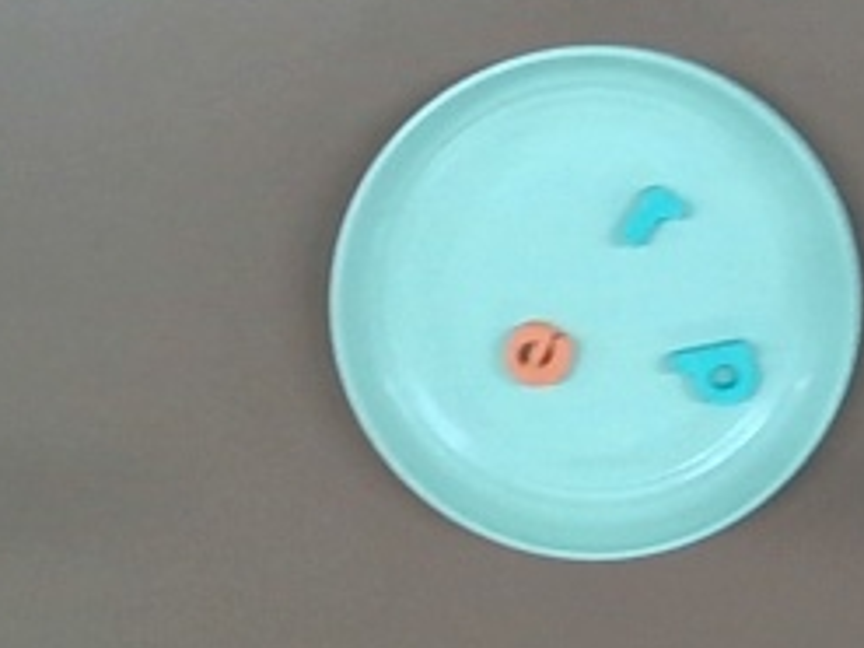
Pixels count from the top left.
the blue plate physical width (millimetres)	198
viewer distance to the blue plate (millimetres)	526
